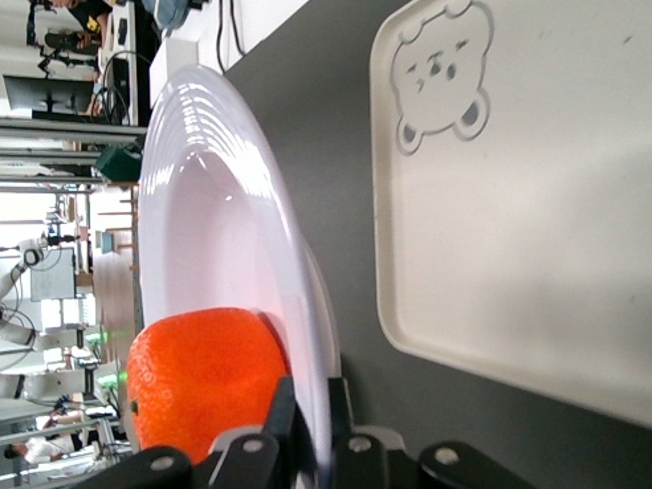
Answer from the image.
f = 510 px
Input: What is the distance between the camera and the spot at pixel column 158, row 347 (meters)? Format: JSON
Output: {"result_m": 0.191}
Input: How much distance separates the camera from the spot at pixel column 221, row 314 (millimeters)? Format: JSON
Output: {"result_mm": 207}
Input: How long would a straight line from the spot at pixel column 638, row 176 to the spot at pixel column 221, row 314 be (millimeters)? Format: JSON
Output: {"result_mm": 205}
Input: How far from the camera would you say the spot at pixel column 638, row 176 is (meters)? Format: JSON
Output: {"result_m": 0.242}
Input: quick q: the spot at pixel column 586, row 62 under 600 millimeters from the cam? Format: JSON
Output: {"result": true}
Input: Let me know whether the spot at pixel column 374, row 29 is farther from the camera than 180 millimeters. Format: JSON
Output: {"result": true}
